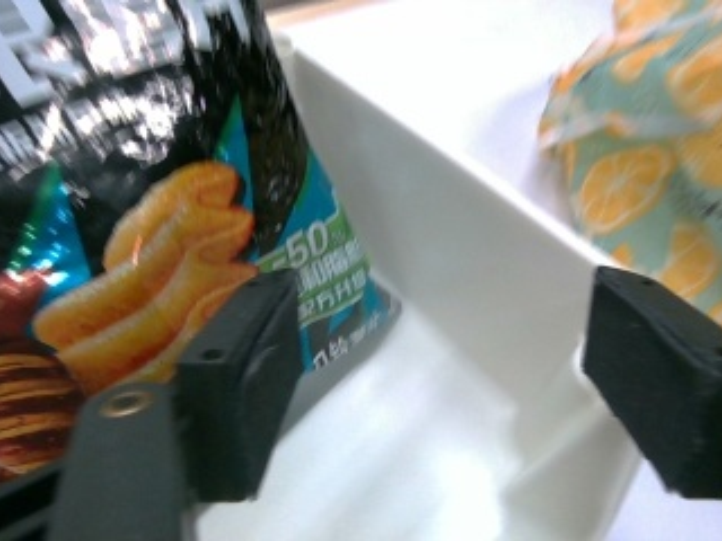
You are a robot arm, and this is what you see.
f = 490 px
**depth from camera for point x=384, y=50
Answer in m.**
0.378 metres

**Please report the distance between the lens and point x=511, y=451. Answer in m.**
0.173 metres

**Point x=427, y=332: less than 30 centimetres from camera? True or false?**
True

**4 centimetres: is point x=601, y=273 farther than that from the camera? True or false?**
True

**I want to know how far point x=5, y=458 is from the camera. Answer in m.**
0.117 metres

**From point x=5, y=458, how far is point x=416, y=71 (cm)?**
33.3 centimetres

